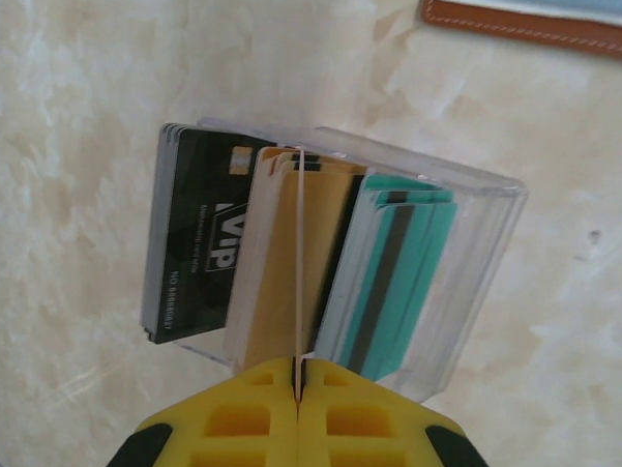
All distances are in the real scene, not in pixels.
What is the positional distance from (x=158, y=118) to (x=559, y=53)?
205 mm

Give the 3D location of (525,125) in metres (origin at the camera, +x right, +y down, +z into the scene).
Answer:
(0.084, -0.042, 0.162)

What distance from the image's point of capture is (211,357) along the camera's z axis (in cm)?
25.2

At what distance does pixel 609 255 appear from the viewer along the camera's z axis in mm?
158

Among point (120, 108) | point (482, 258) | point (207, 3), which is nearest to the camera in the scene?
point (482, 258)

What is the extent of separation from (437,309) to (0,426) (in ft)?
1.635

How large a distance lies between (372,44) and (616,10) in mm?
86

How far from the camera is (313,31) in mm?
190

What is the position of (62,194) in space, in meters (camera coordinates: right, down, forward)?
(-0.187, -0.030, 0.298)

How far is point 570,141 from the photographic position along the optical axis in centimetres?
15.6

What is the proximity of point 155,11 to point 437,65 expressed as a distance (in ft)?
0.531

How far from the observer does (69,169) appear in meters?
0.289

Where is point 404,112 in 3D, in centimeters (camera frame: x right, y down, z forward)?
(4.1, -5.3, 18.0)

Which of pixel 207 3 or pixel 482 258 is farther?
pixel 207 3

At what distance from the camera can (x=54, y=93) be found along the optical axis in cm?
27.9

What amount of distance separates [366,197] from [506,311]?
9.0cm

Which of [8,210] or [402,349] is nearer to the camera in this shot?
[402,349]

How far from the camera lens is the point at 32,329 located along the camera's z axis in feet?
1.175

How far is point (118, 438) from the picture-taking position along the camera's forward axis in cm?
33.3

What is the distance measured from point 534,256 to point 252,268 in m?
0.115

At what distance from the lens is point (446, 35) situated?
167mm

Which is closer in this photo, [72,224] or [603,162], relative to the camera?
[603,162]

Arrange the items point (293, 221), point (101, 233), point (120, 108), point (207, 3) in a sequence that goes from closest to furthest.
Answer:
point (293, 221) < point (207, 3) < point (120, 108) < point (101, 233)
